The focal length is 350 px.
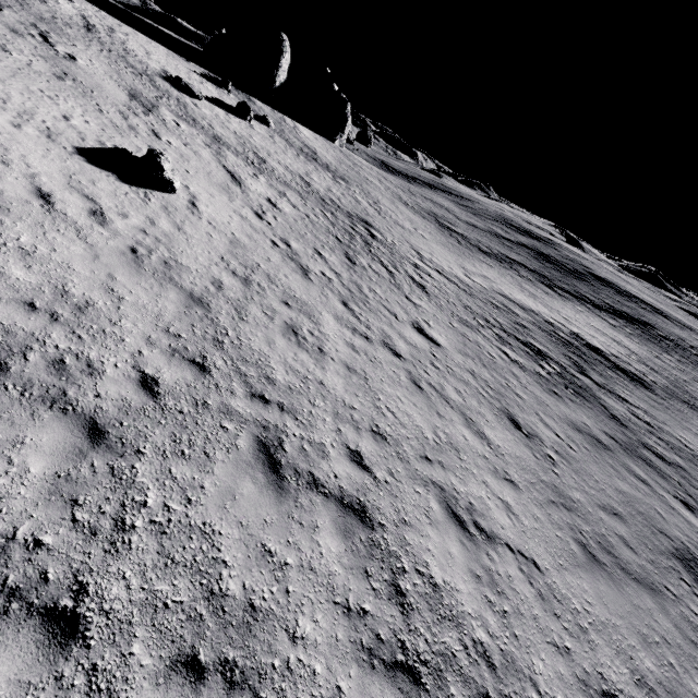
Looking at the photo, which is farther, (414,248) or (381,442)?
(414,248)

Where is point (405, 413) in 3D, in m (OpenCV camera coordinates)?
(1.49, 1.72, 9.25)

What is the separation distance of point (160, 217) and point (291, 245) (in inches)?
201

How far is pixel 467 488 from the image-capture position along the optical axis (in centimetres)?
819

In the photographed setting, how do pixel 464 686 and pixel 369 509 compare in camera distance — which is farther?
pixel 369 509

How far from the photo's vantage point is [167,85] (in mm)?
22156

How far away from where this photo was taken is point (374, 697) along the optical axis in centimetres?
433

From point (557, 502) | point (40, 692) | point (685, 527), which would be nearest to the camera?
point (40, 692)

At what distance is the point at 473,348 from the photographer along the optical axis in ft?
51.7

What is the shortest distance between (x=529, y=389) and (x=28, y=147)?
18.4 m

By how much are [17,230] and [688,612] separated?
56.2ft

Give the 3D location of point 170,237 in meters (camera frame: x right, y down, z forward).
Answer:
(-4.96, -3.11, 9.71)

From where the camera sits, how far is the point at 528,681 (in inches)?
213

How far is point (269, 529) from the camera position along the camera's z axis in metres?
5.20

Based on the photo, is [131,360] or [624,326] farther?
[624,326]

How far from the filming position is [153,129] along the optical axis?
50.3 feet

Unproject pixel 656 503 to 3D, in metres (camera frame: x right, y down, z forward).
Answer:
(10.51, 5.28, 11.95)

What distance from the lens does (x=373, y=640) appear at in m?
4.80

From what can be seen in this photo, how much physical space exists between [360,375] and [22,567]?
7.20 meters

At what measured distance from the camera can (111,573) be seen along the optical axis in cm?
392

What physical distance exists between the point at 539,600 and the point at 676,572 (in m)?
6.05

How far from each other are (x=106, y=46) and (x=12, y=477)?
2718 centimetres

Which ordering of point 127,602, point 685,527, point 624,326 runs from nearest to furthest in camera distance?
point 127,602 < point 685,527 < point 624,326
